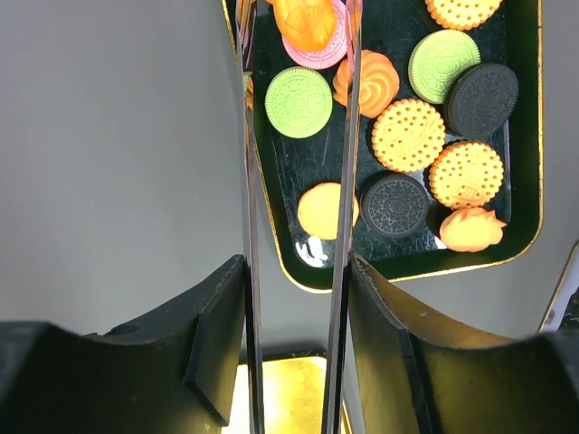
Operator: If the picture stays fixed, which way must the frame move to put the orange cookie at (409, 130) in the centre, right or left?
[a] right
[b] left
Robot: [a]
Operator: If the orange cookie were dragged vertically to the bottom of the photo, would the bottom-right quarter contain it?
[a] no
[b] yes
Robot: [b]
